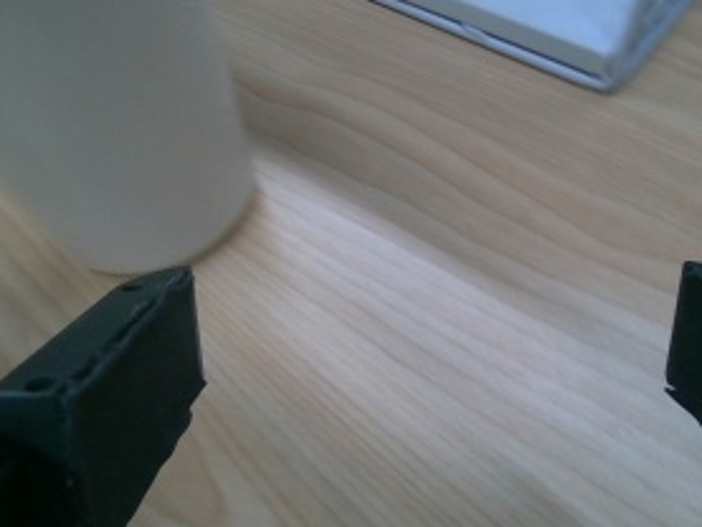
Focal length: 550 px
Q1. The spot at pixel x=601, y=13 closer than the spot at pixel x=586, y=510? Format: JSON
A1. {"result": false}

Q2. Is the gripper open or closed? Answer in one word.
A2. Open

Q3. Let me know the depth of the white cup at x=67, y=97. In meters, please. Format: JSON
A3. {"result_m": 0.119}

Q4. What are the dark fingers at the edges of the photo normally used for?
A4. Gripping objects

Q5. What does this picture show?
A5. A close view of a light wood-grain surface with a pale rounded object at the upper left, part of a white and grey flat-sided object at the top right, and dark gripper fingers at the left and right edges.

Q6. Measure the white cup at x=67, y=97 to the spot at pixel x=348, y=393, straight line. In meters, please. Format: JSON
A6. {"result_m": 0.094}

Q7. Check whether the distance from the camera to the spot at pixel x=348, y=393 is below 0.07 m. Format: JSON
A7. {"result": false}

